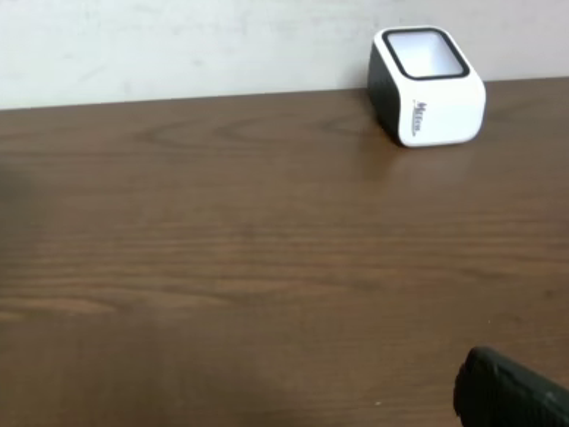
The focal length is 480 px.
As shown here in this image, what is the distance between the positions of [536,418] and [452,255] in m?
0.300

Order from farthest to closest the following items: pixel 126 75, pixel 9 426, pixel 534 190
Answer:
pixel 126 75 > pixel 534 190 > pixel 9 426

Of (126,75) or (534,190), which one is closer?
(534,190)

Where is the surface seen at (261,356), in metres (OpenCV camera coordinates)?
(-0.015, 0.085, 0.284)

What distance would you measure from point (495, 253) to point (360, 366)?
0.153 meters

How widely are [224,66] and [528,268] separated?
15.24 inches

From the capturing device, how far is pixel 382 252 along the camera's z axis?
366mm

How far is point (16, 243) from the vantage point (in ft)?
1.135

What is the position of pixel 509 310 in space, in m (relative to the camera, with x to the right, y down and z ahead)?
(0.143, 0.063, 0.327)

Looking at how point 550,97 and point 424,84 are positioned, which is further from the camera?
point 550,97

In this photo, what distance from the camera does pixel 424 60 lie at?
19.53 inches

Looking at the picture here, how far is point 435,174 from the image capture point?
0.460m

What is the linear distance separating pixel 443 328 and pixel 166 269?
18.8 centimetres

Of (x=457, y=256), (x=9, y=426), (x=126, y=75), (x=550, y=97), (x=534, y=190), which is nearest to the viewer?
(x=9, y=426)

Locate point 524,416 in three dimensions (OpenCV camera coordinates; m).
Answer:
(0.038, 0.033, 0.083)

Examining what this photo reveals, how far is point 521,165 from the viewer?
0.479 metres

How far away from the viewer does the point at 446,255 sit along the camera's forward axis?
0.368 metres

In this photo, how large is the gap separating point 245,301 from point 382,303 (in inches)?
3.57

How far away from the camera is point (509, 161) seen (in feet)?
1.595

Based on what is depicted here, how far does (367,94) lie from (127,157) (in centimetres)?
31.3

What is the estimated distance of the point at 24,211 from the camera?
37.9 centimetres

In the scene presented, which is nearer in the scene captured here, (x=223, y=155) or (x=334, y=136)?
(x=223, y=155)

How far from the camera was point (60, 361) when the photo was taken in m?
0.267
